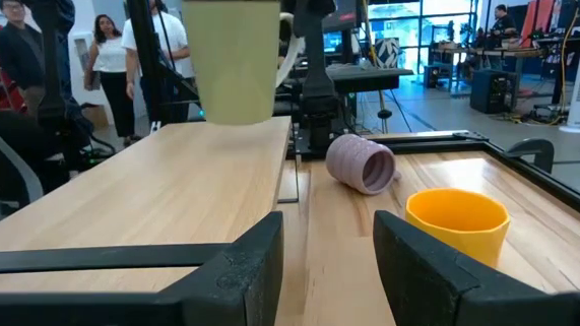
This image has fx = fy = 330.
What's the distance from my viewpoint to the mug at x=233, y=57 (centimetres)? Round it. Its depth is about 29 centimetres.
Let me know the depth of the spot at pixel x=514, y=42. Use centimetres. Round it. About 455 centimetres from the camera.
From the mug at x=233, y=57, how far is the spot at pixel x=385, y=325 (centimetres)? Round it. About 29 centimetres, straight-line.
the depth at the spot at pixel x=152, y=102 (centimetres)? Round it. 76 centimetres or so.
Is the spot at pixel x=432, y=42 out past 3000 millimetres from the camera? Yes.
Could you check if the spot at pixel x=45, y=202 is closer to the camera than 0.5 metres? Yes.
